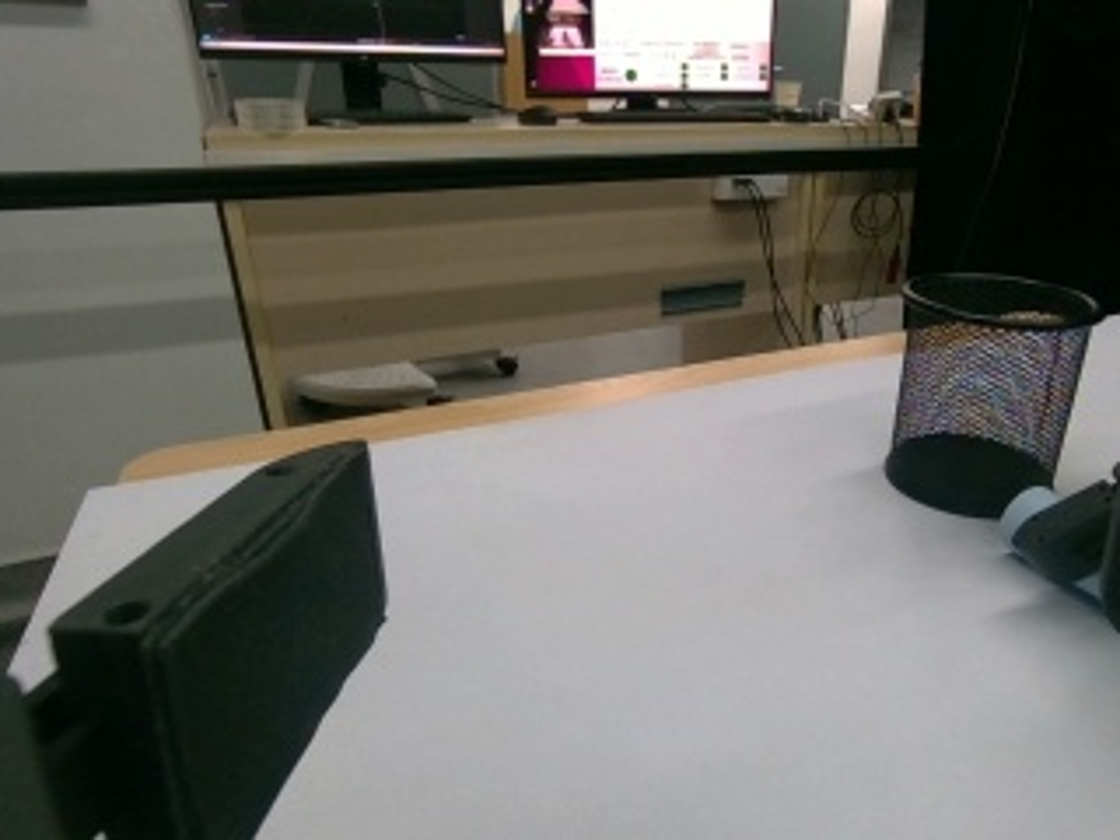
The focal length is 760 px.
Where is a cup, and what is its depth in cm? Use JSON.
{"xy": [999, 327], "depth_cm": 32.0}
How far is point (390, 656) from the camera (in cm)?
26.9
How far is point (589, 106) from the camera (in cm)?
177.4
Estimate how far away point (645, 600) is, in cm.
30.1
